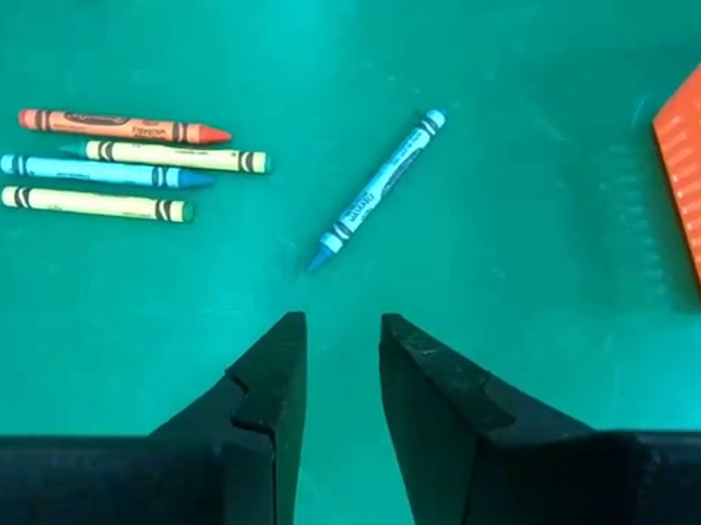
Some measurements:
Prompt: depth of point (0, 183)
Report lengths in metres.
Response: About 0.193 m.

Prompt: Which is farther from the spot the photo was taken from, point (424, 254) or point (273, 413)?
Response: Point (424, 254).

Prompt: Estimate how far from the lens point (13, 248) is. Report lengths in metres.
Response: About 0.188 m.

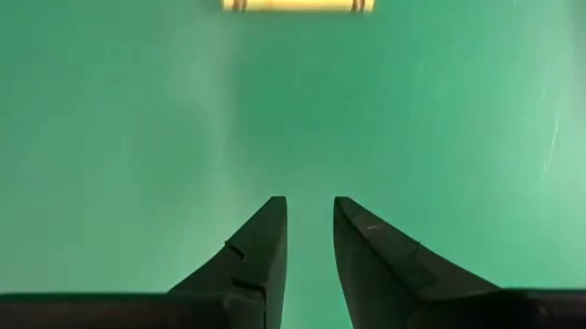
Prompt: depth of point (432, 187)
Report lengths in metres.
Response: About 0.220 m.

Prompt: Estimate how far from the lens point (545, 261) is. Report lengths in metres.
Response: About 0.239 m.

